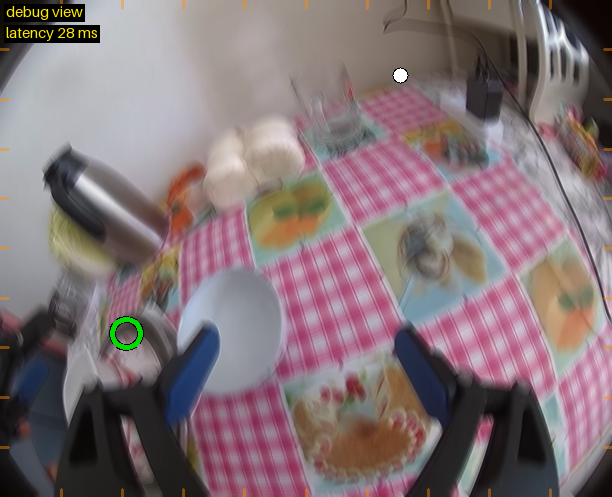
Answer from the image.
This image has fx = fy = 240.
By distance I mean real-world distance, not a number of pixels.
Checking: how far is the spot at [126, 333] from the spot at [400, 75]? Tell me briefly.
About 71.3 cm apart.

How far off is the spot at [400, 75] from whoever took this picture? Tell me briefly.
About 41.1 cm.

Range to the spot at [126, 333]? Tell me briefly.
22.2 cm from the camera.

